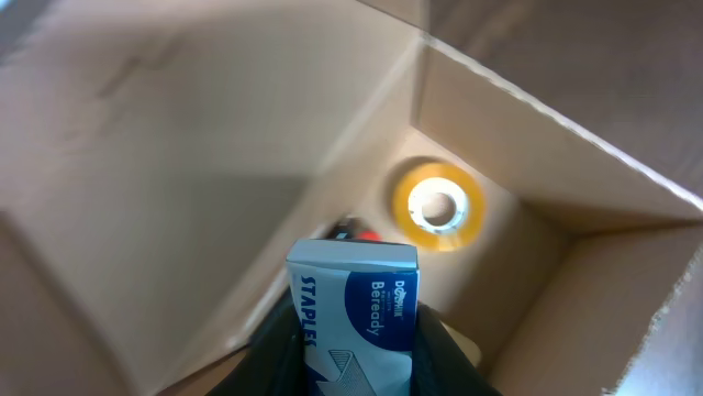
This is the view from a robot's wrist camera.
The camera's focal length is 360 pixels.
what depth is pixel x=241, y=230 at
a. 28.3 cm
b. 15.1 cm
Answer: b
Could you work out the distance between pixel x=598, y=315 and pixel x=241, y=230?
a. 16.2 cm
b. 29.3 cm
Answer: a
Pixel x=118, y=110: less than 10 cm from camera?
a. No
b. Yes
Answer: a
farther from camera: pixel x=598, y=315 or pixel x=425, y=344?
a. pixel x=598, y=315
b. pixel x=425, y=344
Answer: a
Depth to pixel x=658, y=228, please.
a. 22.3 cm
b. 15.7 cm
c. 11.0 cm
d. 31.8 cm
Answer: b
